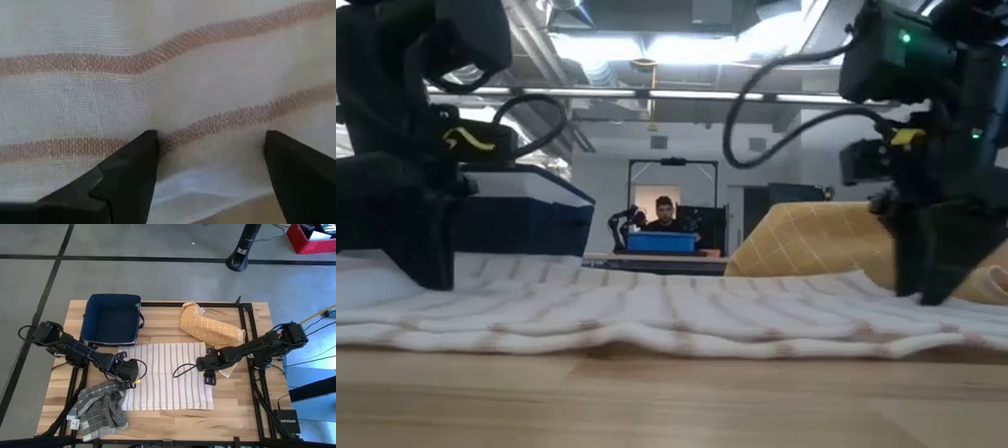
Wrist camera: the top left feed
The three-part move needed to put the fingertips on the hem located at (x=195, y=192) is 0.007 metres left, 0.016 metres down and 0.006 metres back.
